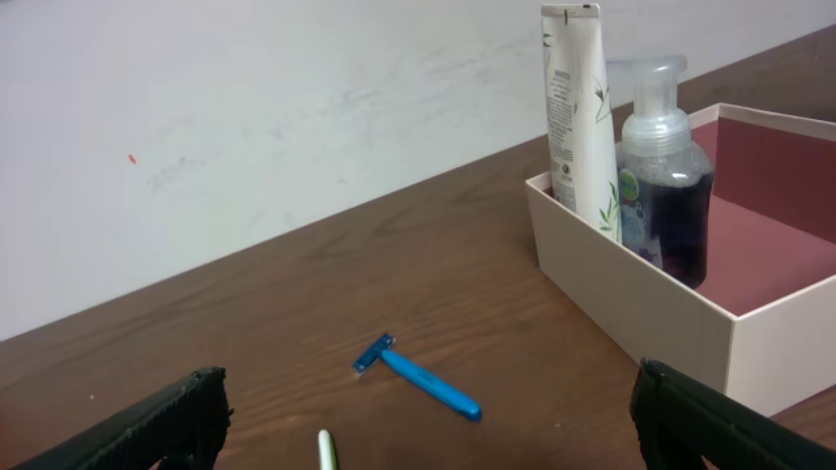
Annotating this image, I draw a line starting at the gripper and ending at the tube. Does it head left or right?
right

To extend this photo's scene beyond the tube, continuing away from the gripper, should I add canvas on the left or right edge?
right

